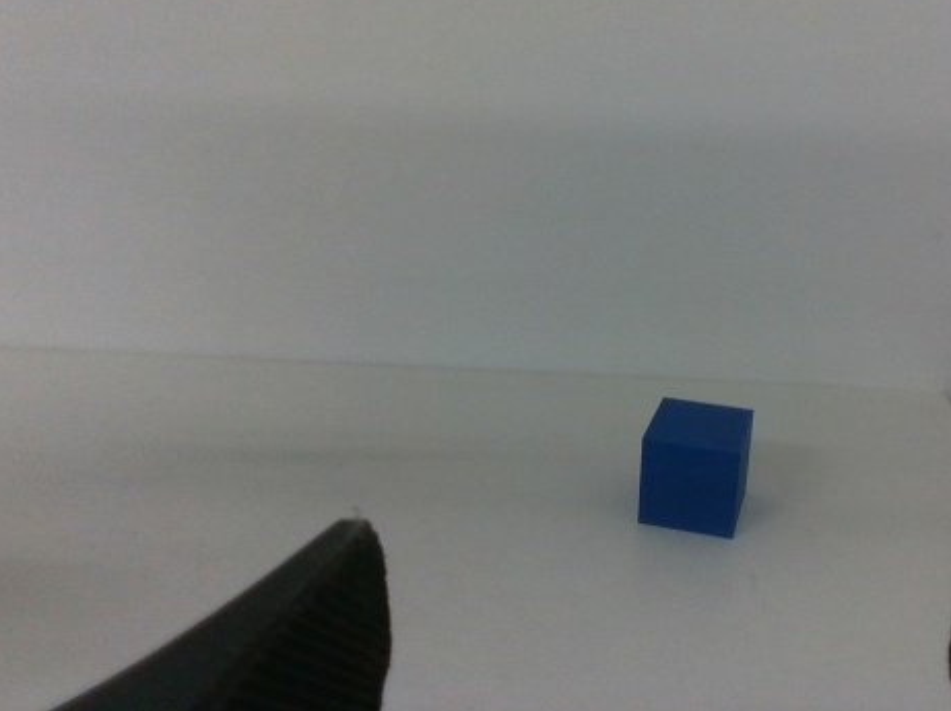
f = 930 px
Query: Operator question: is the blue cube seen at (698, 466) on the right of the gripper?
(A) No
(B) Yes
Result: (B)
